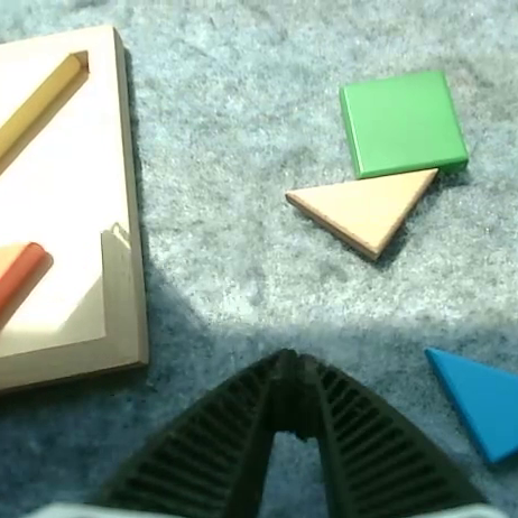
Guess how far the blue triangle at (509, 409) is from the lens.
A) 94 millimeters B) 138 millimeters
B
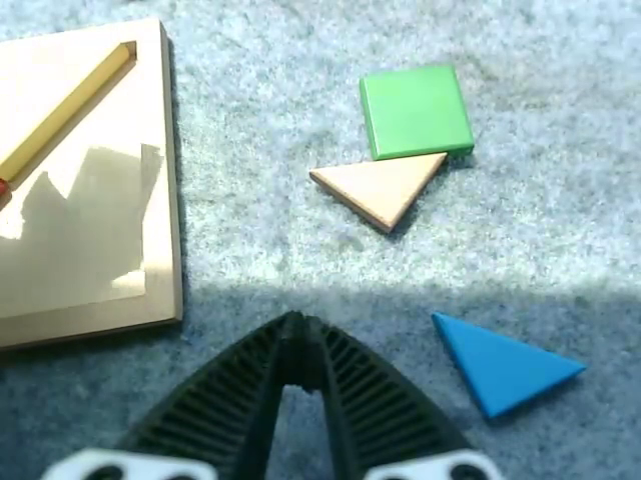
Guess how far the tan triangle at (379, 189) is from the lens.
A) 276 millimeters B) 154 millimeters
B
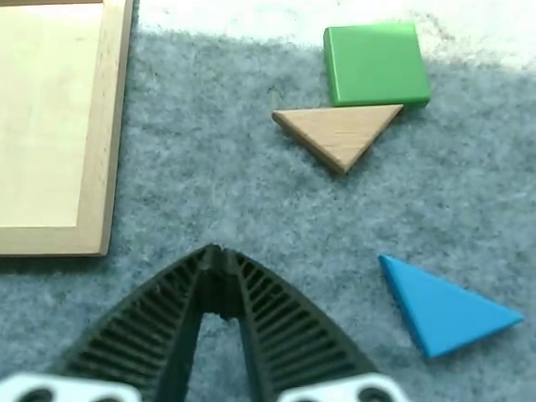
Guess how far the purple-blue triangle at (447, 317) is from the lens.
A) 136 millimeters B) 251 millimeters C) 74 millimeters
A
